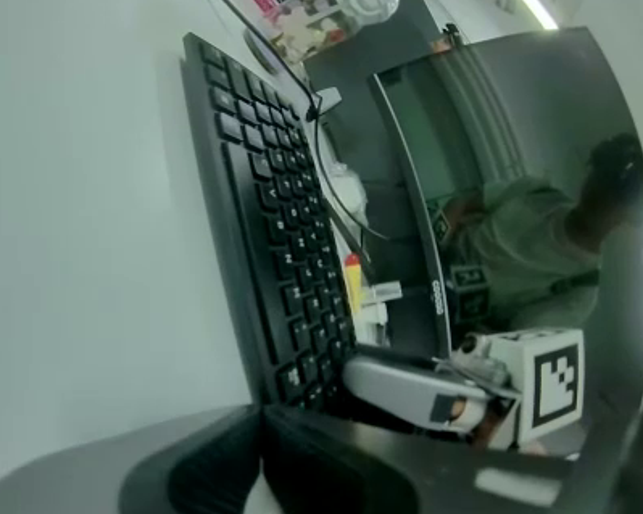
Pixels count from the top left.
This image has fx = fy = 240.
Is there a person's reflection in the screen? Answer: Yes, there is.
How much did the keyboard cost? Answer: I can't tell the keyboard's price from a photo.
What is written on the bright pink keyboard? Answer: The keyboard is black, not pink.
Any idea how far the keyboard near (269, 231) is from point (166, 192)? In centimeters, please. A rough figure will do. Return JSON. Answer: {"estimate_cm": 5}
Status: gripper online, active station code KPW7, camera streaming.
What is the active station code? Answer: KPW7
